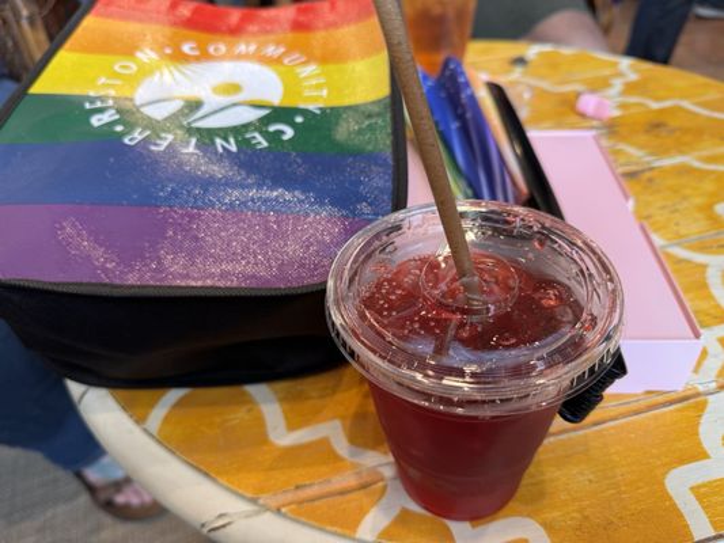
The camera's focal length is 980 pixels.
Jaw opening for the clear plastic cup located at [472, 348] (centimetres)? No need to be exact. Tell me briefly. Something like 9 centimetres.
